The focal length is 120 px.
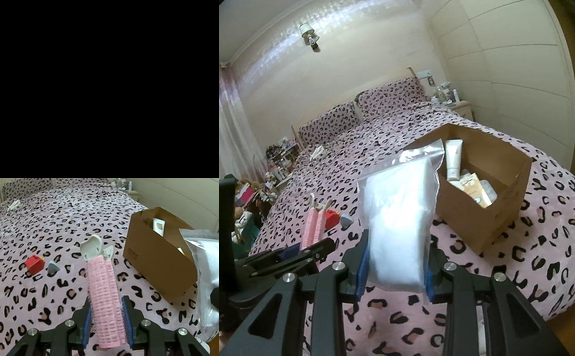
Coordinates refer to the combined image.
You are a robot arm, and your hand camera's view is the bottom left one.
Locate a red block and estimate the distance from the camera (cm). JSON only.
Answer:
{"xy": [35, 264], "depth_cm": 35.2}

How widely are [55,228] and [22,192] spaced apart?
133.2cm

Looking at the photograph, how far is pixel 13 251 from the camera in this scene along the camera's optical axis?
1.437ft

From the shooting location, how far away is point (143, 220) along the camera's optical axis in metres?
0.346

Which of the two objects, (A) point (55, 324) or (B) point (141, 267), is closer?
(A) point (55, 324)

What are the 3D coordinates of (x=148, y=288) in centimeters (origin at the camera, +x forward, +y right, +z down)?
(35.7, 11.6, 6.6)

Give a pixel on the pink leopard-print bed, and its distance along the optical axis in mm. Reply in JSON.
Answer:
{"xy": [30, 229], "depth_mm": 554}

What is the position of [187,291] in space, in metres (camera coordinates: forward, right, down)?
(0.354, 0.267, 0.085)

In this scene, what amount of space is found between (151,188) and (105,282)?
171.0cm

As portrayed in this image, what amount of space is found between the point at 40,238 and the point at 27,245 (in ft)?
0.246

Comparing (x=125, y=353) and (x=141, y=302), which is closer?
(x=125, y=353)

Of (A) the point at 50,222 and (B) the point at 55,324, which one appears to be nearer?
(B) the point at 55,324

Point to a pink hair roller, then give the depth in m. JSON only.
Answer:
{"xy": [105, 298], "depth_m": 0.097}

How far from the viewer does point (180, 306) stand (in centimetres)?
32.4

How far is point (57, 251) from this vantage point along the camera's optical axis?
1.431 feet

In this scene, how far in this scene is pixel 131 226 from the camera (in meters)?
0.319

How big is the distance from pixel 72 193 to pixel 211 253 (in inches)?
49.98

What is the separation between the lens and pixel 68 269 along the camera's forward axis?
0.385 metres

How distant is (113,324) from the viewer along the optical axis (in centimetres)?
8.9

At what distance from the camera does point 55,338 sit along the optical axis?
60mm
